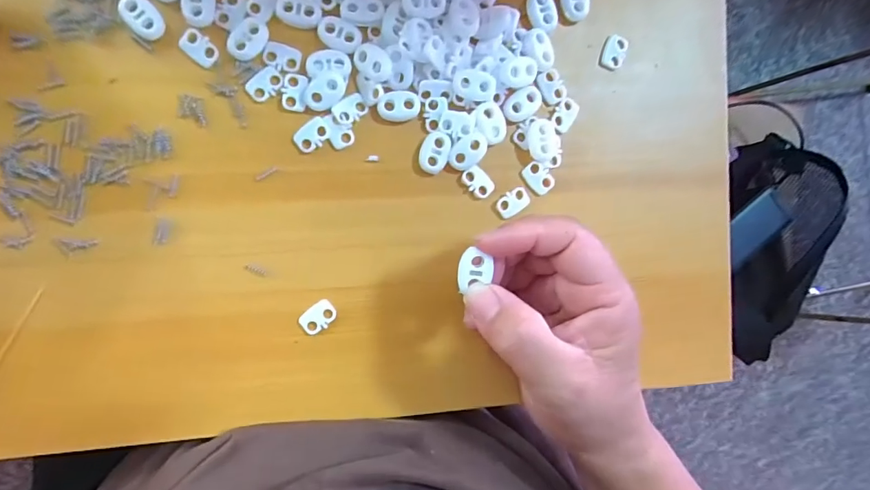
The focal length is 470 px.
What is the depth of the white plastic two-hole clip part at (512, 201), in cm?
25.5
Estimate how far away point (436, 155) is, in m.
0.246
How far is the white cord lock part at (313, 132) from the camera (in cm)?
23.9
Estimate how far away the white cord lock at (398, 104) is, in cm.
24.3
